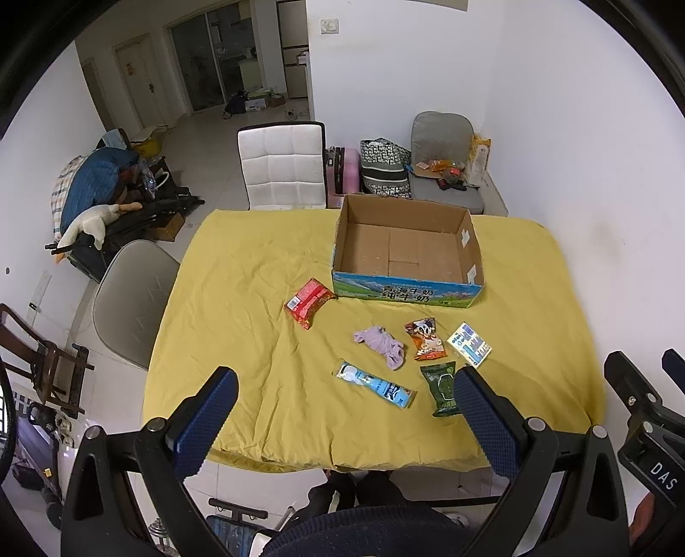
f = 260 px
### What's the z-distance of point (157, 282) from the camera (meters)? Roughly is fine. Digits only.
0.65

### What's the z-distance of point (304, 88) from the camera (meters)? Roughly is fine. Digits only.
3.13

### What's the z-distance of point (141, 268) from the camera (meters)? Roughly is fine. Digits only.
0.60

### What's the z-distance of point (323, 319) from the camera (meters)? Roughly is fine. Digits only.
0.54

### What's the z-distance of point (330, 100) from the camera (meters)? Roughly is fine. Digits only.
1.19

### What's the z-distance of point (551, 417) from the camera (meters)? Roughly is fine. Digits only.
0.39

